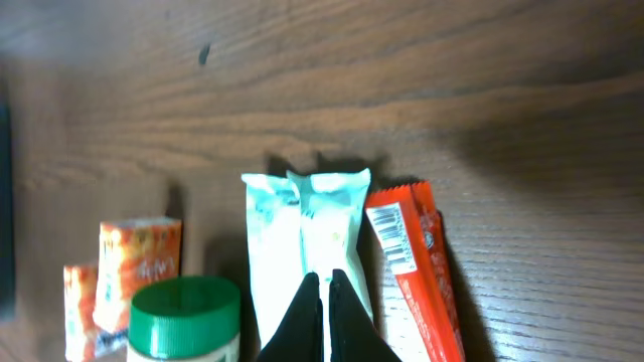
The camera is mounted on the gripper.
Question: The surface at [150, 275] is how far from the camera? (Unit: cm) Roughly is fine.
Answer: 24

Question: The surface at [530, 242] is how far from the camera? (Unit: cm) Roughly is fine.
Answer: 14

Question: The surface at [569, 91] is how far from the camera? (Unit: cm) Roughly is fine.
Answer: 13

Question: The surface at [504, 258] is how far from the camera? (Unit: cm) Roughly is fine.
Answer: 14

